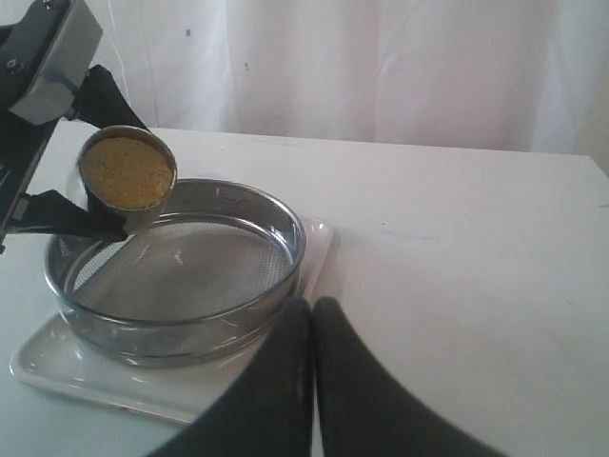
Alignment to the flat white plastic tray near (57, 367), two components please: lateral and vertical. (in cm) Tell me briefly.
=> Approximately 17.2 cm to the left and 14.6 cm down.
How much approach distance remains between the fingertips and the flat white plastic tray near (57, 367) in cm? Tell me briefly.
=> 17.5 cm forward.
